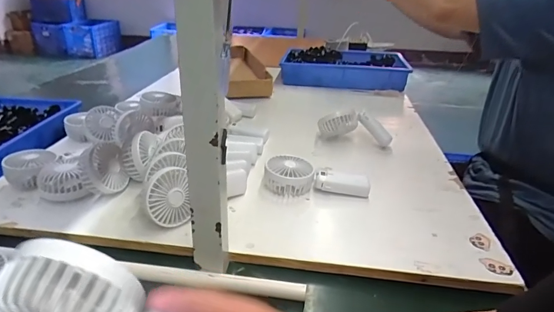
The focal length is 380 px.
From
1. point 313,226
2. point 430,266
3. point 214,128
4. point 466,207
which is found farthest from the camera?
point 466,207

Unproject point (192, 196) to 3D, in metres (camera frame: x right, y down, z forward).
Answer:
(-0.100, 0.047, 0.443)

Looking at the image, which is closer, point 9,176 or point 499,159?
point 9,176

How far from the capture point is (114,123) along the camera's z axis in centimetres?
76.5

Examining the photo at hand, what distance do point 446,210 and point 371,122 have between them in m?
0.244

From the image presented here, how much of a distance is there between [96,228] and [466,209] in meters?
0.584

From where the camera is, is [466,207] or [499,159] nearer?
[466,207]

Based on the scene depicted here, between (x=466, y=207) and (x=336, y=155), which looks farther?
(x=336, y=155)

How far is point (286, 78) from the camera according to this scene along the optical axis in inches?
48.58

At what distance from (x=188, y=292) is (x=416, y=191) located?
20.54 inches

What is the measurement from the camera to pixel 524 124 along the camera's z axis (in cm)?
77.5

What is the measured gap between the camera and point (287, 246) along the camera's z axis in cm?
53.5

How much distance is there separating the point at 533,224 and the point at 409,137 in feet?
0.999

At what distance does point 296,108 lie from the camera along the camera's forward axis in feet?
3.811

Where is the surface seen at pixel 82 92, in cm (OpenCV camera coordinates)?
(-64.6, -20.9, 121.3)

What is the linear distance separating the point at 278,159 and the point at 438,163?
0.348 meters

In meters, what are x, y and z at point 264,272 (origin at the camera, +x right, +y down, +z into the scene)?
(-0.018, 0.162, 0.529)

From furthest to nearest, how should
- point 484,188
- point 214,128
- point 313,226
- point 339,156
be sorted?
point 484,188, point 339,156, point 313,226, point 214,128

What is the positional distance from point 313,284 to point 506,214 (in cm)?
53.4

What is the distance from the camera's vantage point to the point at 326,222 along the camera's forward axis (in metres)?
0.592

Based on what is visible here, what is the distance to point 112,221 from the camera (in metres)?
0.566

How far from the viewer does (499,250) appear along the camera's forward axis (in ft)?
1.796

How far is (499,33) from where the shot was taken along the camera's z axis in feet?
2.210
